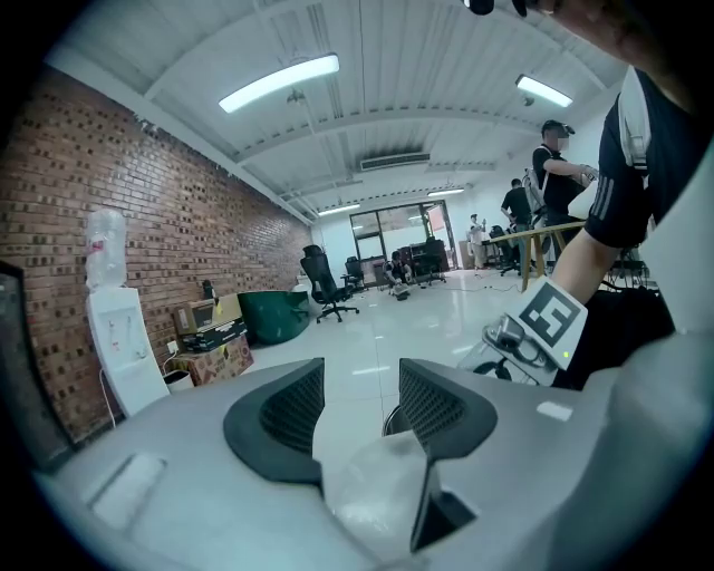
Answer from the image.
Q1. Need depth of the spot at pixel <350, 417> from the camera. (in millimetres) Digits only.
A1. 673

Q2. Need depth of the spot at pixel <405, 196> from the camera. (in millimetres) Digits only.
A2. 4835

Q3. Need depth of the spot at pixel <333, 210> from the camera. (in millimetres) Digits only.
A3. 4802

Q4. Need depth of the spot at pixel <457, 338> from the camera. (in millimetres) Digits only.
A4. 1189

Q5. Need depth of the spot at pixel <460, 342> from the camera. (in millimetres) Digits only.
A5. 1116

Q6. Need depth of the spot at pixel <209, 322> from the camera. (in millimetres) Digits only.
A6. 1060

